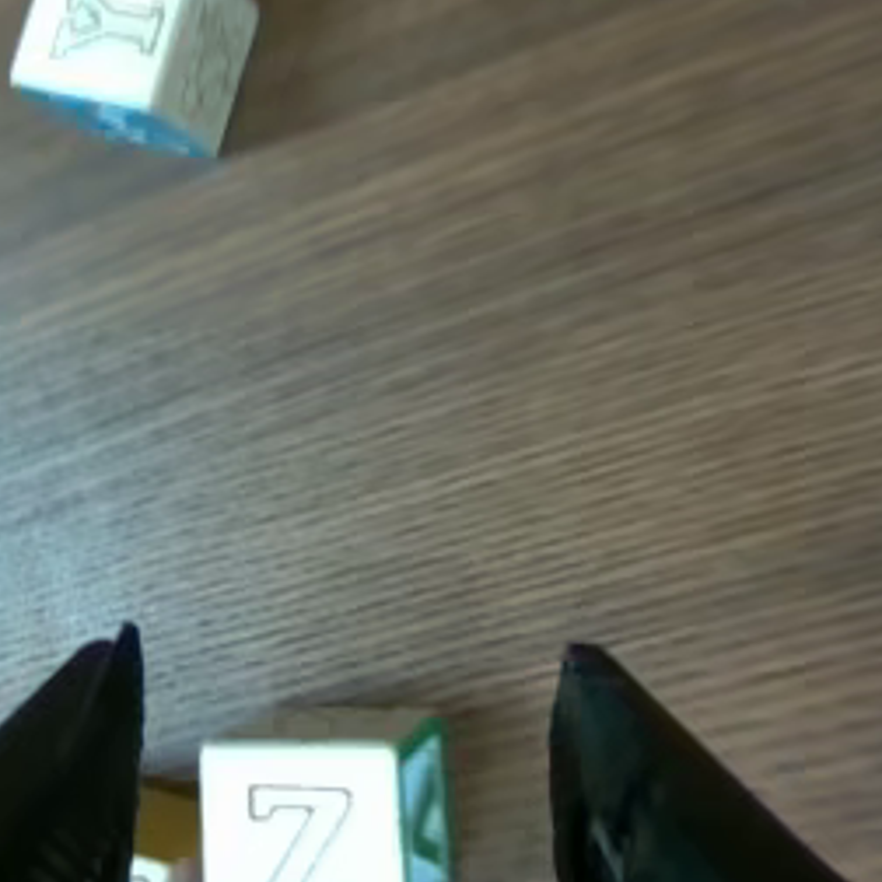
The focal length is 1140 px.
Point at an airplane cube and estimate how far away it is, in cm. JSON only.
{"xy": [141, 15], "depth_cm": 19.2}
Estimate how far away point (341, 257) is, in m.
0.205
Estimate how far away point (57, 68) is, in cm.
19.5
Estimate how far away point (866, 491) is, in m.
0.173
